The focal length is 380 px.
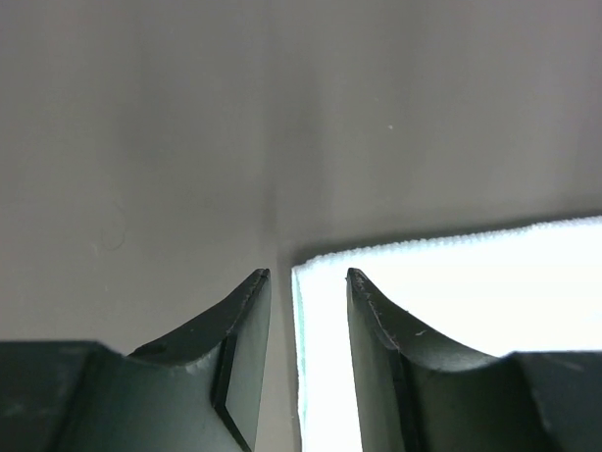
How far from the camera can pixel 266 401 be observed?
0.211 m

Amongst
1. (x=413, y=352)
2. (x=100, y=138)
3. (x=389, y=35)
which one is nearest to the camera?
(x=413, y=352)

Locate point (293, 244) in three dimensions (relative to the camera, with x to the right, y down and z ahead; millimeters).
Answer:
(-4, 9, 192)

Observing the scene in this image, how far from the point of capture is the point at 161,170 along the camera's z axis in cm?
16.8

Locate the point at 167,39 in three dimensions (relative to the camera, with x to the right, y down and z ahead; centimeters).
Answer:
(-5.5, -7.6, 15.7)

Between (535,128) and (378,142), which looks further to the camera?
(535,128)

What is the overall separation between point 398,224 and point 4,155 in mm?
180

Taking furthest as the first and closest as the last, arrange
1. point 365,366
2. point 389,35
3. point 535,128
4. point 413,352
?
1. point 535,128
2. point 389,35
3. point 365,366
4. point 413,352

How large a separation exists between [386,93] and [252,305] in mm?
130

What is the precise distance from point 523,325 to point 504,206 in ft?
0.280

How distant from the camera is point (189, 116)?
0.544 feet

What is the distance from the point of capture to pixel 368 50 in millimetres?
178

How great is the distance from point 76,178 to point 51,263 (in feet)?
0.128

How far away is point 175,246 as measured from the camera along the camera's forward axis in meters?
0.177

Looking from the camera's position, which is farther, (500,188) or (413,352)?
(500,188)

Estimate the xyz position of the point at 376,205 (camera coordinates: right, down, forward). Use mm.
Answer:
(39, -11, 199)

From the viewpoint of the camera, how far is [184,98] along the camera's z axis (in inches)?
6.43

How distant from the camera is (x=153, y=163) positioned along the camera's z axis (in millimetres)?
166

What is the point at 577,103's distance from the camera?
8.50 inches

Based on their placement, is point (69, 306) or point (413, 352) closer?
point (413, 352)

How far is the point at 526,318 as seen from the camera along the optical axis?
0.246 m

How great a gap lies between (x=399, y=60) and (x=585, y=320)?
8.81 inches

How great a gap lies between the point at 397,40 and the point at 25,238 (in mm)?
188
